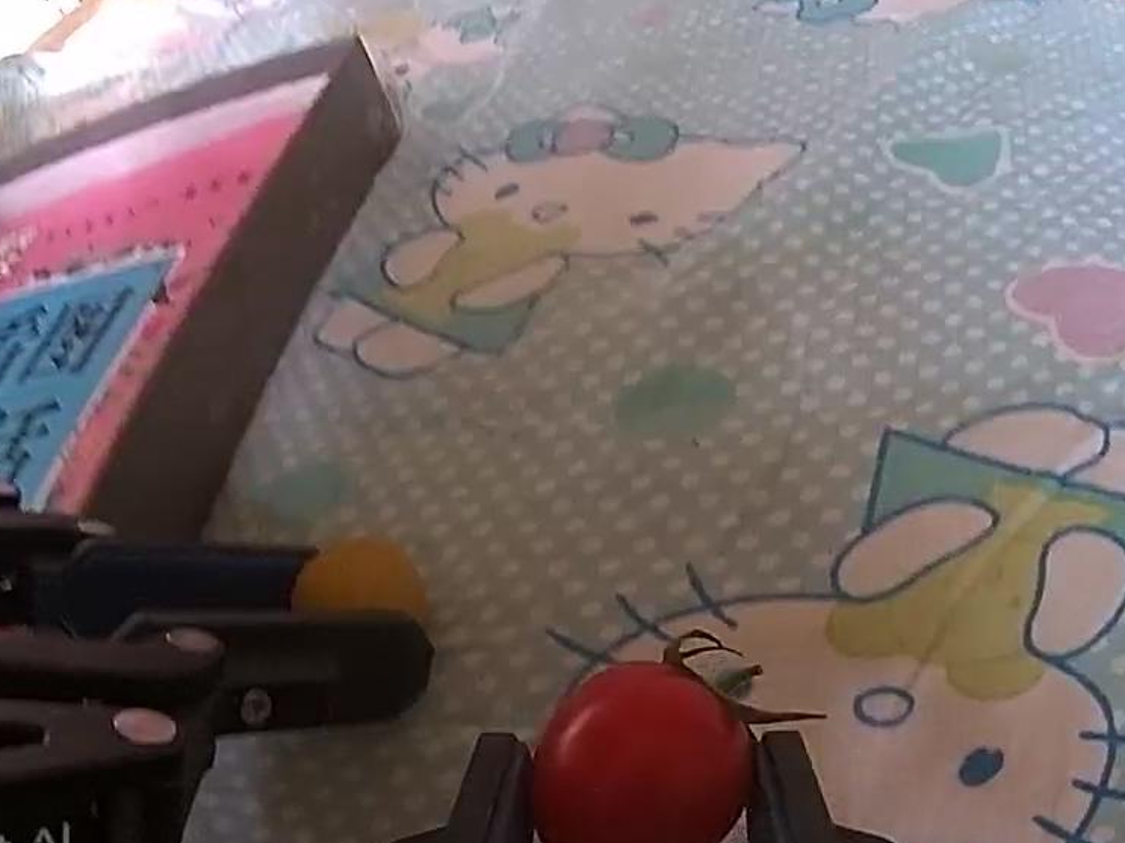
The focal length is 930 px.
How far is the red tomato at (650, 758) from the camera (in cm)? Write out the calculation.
Actual span ≈ 2.7 cm
Opposite edges: (567, 692), (735, 825)
Apparent span = √((735 - 567)² + (825 - 692)²) = 214 px
Distance from the camera = focal length × actual span / apparent span = 930 × 2.7 / 214 = 11.7 cm
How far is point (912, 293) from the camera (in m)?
0.19
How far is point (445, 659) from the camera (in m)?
0.17
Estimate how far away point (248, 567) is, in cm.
15.5
